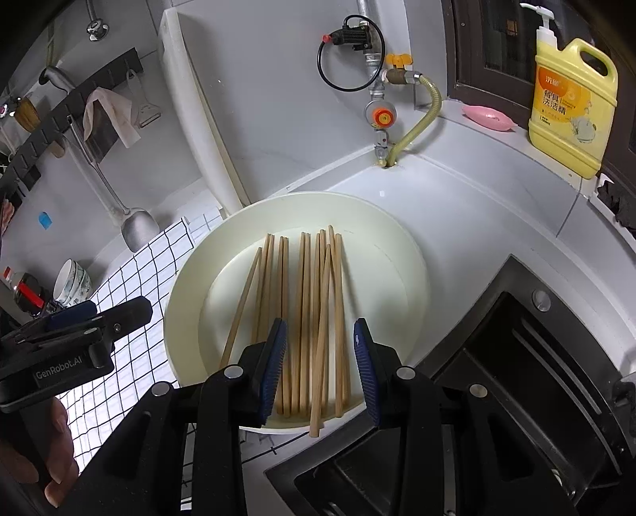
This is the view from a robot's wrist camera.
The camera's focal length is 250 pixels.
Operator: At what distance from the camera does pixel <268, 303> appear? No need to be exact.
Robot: 0.29 meters
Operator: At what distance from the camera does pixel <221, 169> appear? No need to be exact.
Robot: 0.31 meters
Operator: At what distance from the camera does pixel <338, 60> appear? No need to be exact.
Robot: 0.29 meters
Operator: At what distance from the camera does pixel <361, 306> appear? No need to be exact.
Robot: 0.27 meters
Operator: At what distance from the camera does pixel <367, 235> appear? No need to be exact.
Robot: 0.32 meters
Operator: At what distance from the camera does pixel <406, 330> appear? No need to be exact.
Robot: 0.24 meters
